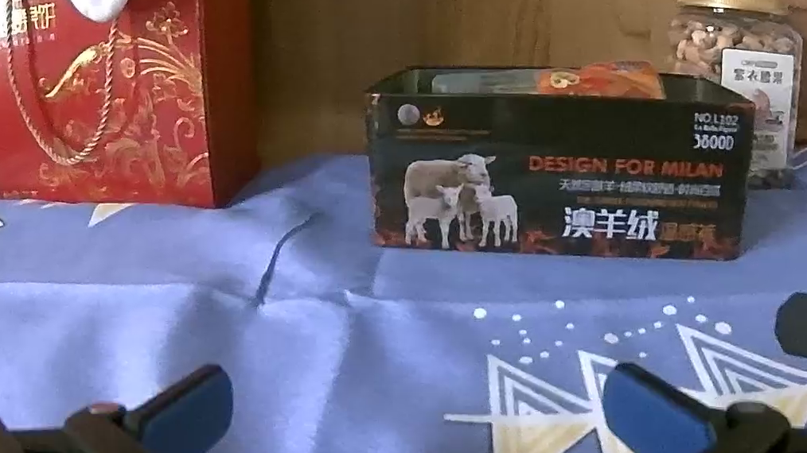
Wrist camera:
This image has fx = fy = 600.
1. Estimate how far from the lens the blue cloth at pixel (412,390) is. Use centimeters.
That's 20.9 cm.
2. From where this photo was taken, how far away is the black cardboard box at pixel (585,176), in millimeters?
Roughly 290 mm from the viewpoint.
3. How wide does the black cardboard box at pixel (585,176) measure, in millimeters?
Best guess: 82 mm.
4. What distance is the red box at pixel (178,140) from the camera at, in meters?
I'd estimate 0.369 m.
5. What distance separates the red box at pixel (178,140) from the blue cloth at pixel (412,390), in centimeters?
The distance is about 25.5 cm.
